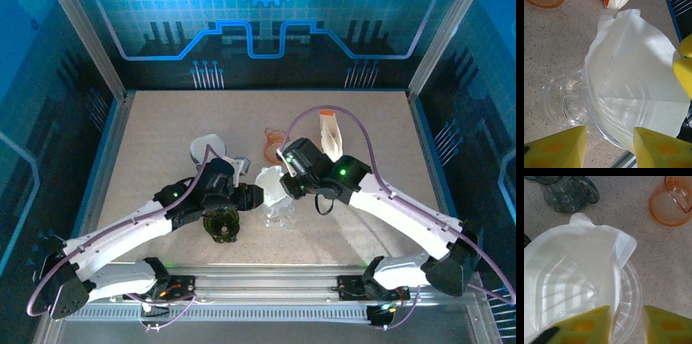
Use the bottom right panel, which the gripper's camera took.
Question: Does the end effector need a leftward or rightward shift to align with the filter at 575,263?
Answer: left

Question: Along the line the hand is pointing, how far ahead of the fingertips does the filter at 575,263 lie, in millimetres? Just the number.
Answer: 59

